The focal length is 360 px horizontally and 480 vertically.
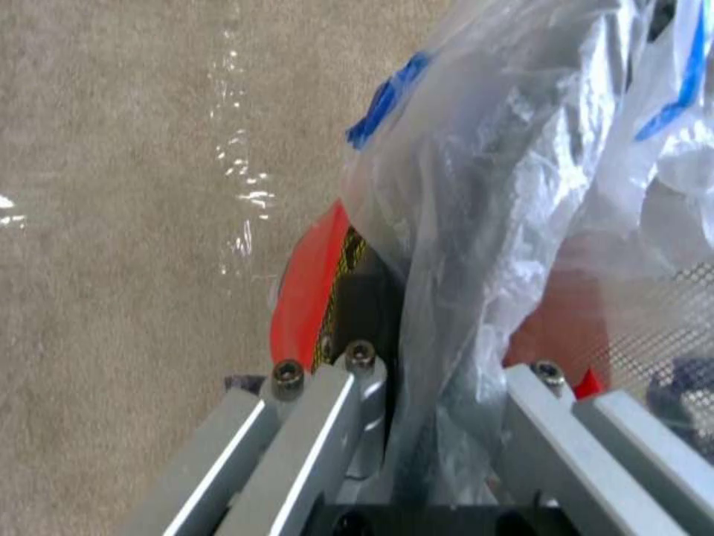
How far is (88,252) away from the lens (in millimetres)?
362

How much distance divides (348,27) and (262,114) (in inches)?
6.47

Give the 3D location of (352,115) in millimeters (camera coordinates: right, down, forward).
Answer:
(-6, -154, 490)

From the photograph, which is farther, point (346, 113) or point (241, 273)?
point (346, 113)

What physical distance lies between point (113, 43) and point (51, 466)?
0.322m

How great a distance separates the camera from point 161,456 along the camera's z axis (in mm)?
374

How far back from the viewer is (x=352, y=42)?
50.3cm

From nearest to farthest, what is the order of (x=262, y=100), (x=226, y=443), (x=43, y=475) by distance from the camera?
1. (x=226, y=443)
2. (x=43, y=475)
3. (x=262, y=100)

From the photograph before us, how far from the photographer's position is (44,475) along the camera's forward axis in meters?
0.334

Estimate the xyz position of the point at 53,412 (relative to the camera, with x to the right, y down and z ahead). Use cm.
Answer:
(-28.8, 10.3, 34.2)

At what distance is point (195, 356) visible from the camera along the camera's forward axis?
394mm

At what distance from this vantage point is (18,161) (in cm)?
34.5

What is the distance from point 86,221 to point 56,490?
19.3 centimetres

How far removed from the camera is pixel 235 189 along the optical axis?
42.0 cm

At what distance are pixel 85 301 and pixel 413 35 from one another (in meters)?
0.503

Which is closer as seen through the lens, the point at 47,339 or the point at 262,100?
the point at 47,339

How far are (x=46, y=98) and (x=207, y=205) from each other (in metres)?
0.166

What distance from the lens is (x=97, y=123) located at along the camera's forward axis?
1.217ft

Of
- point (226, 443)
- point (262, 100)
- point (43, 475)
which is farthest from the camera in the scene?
point (262, 100)

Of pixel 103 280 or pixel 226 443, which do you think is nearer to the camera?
pixel 226 443

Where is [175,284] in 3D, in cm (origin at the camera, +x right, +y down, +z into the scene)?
(-19.5, 1.3, 39.0)

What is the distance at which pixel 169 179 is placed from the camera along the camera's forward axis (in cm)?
39.4

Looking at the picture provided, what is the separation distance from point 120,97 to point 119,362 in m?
0.208
